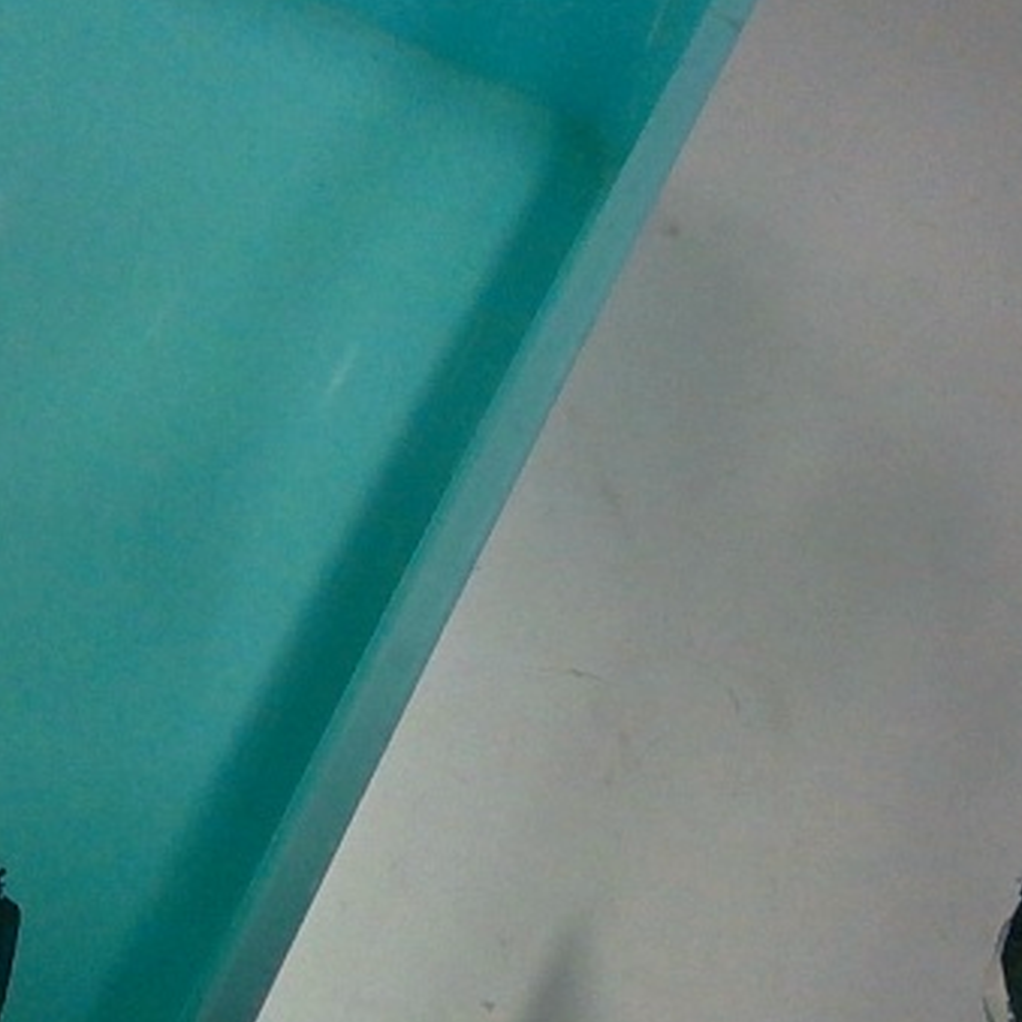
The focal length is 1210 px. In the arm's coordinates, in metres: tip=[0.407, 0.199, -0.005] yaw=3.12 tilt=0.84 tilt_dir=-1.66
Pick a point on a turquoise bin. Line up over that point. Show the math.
Turquoise bin: pixel (7, 309)
Spot straight below the gripper: (420, 936)
Gap right in the picture ~ -0.073 m
Gap up in the picture ~ 0.104 m
Picture right, in the arm's axes = (cos(yaw), sin(yaw)) = (cos(3.12), sin(3.12)) = (-1.000, 0.022)
Picture up, in the arm's axes = (-sin(yaw), cos(yaw)) = (-0.022, -1.000)
Move = gap right * picture right + gap up * picture up = -0.073 * (-1.000, 0.022) + 0.104 * (-0.022, -1.000) = (0.071, -0.106) m
Goal = tip + move = (0.407, 0.199) + (0.071, -0.106) = (0.478, 0.093) m
Length of the move = sqrt(0.071**2 + (-0.106)**2) = 0.128 m
Lined up before moving (within 0.02 m)? 0.128 >= 0.02, so no
